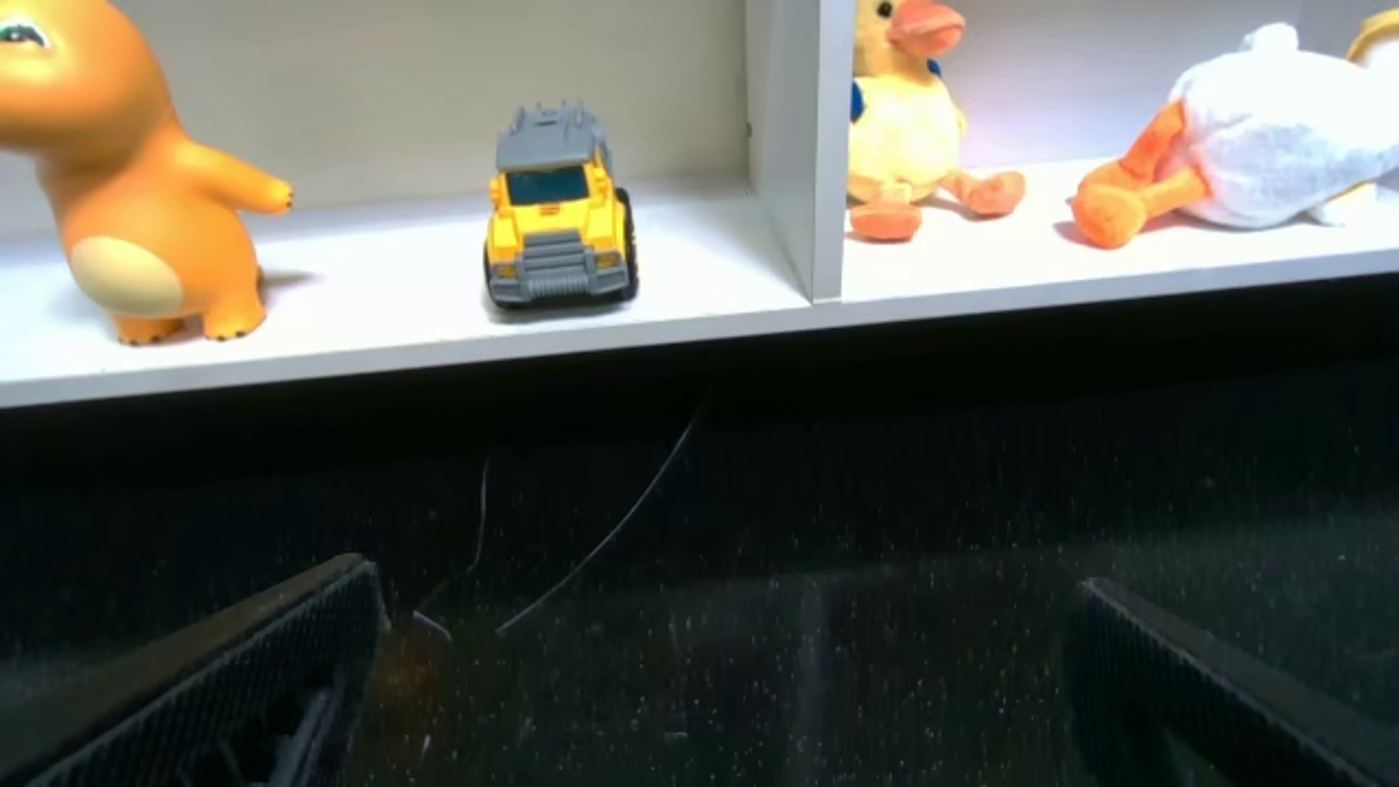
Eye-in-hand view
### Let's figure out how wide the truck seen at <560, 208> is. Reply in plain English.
A grasp on the truck seen at <560, 208> requires a jaw opening of about 5.6cm.

